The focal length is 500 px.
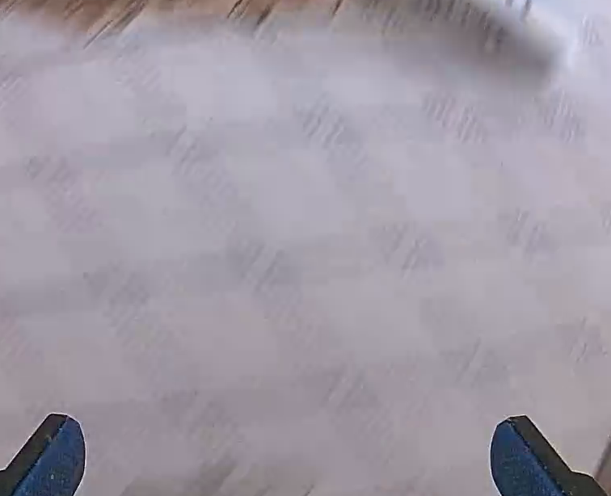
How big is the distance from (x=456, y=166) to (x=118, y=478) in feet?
0.671

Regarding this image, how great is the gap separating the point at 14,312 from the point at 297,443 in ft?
0.448

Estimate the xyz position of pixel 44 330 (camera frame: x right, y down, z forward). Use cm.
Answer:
(-11.2, 3.4, 19.2)

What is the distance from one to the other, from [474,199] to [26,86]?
0.213 meters

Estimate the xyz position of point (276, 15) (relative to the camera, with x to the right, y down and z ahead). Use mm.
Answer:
(-13, -108, 213)

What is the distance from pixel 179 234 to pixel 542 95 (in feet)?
0.619

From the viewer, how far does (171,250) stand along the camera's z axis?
0.657ft

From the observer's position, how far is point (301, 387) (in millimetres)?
202

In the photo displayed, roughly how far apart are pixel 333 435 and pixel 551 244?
13.5 centimetres

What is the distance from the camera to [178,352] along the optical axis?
0.198 m

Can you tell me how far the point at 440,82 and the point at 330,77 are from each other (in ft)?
0.170

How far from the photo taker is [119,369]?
194 mm

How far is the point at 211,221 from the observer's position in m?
0.203

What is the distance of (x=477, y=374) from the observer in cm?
21.1

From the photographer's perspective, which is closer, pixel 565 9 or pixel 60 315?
pixel 60 315

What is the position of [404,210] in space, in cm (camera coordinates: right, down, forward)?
(4.3, -1.6, 21.3)

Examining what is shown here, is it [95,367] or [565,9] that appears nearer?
[95,367]

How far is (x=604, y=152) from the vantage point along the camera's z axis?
228 mm

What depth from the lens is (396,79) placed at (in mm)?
217

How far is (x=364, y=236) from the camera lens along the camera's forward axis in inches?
8.25
